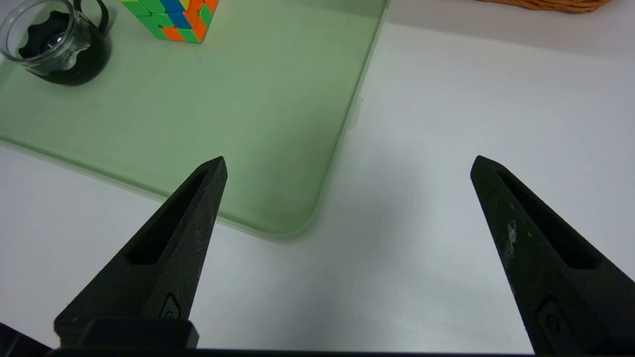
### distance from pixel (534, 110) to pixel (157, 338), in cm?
30.5 cm.

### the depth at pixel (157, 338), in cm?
5.5 cm.

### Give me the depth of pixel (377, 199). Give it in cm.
26.0 cm.

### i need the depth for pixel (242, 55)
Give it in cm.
31.6 cm.

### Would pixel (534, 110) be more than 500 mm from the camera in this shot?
No.

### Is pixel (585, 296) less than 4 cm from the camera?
No.

